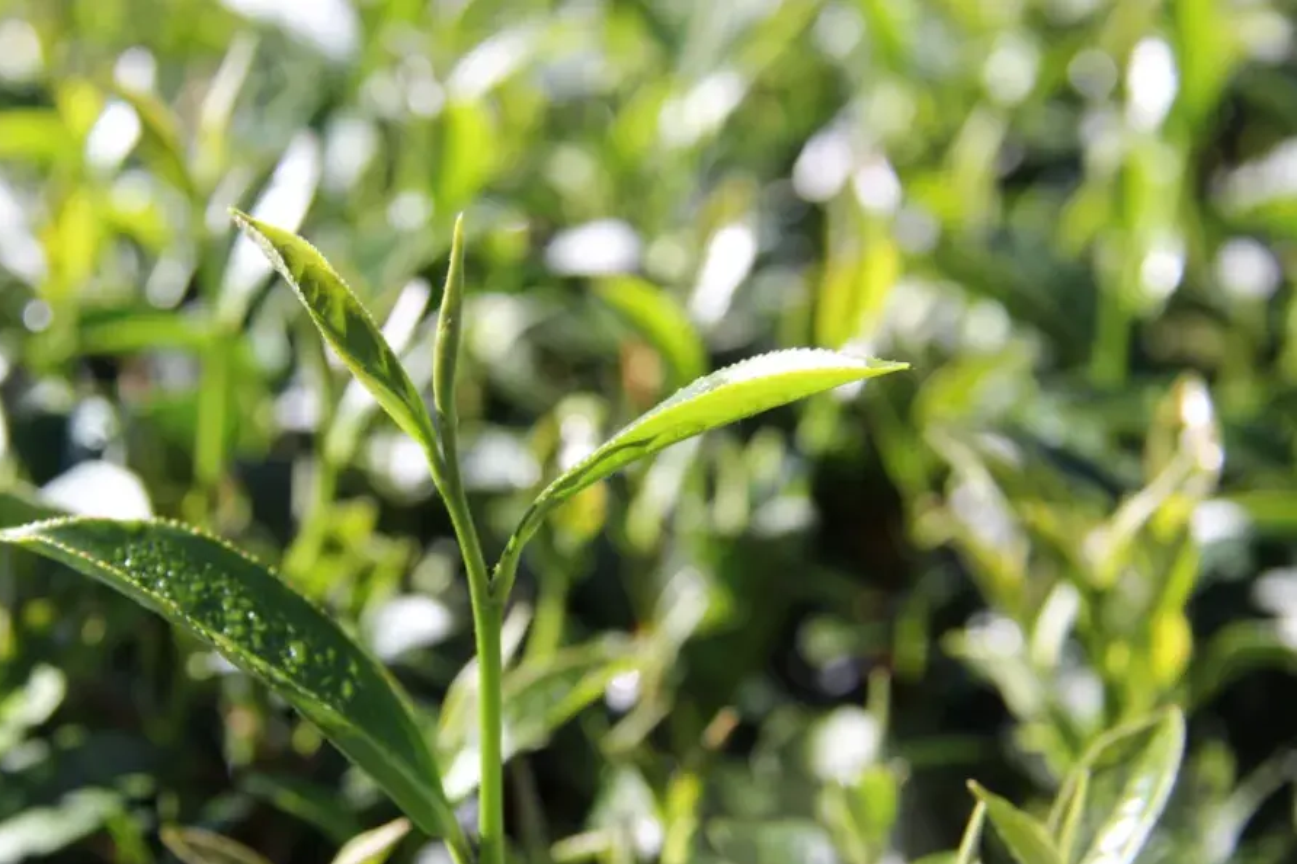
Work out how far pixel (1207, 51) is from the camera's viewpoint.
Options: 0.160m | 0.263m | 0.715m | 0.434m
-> 0.434m
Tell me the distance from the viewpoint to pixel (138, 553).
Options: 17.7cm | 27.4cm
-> 27.4cm
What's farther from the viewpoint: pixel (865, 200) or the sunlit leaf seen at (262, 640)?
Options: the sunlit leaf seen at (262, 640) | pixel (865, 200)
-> pixel (865, 200)
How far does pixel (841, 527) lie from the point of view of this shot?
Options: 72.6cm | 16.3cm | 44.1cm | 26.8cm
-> 44.1cm
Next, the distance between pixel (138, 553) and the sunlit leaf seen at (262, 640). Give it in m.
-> 0.016m
